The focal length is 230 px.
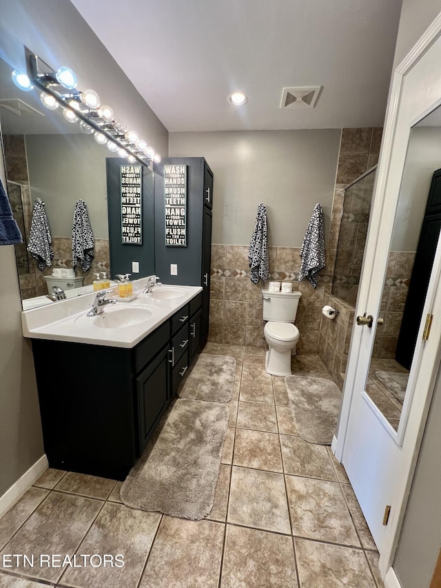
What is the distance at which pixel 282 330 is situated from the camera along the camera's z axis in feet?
8.02

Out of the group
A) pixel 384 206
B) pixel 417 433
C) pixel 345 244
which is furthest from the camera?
pixel 345 244

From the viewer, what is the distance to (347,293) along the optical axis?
8.26 feet

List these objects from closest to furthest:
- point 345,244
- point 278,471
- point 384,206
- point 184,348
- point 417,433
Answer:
point 417,433 < point 384,206 < point 278,471 < point 184,348 < point 345,244

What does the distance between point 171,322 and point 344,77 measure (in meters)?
2.28

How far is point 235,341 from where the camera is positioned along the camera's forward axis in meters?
3.11

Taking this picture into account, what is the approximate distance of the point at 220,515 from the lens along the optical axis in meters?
1.15

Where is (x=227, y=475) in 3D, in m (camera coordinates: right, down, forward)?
(0.04, 1.07, 1.35)

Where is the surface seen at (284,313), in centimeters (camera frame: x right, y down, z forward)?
(75, 23, 271)

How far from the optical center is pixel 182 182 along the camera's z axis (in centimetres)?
239

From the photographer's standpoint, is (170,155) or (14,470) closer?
(14,470)

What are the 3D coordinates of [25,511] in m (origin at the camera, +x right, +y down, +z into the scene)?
(-0.96, 1.08, 1.14)

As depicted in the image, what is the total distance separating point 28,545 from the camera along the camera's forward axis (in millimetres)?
1011

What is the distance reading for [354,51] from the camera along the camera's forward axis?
1.54 meters

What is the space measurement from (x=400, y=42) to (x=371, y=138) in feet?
5.56

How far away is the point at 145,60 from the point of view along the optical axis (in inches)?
65.7

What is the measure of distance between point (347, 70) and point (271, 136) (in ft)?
3.24

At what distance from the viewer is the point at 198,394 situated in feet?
6.88

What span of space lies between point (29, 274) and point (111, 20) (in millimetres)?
1585

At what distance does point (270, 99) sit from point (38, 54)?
173 cm

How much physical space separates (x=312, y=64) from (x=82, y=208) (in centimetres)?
193

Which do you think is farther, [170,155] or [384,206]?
[170,155]

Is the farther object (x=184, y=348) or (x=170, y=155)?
(x=170, y=155)
